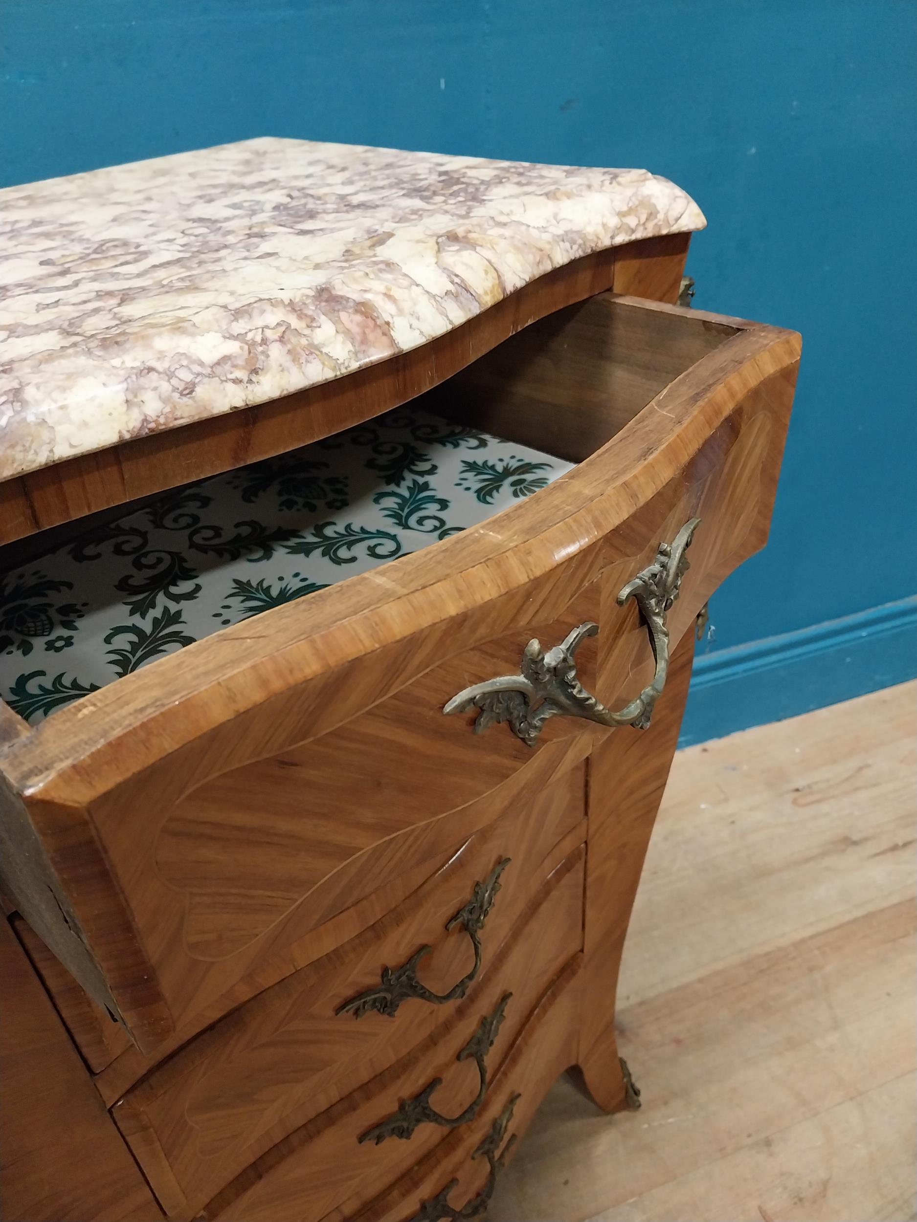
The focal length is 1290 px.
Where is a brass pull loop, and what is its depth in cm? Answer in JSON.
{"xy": [558, 663], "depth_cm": 47.1}
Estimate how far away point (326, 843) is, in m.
0.442
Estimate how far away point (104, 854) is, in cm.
38.0
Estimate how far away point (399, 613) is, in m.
0.415
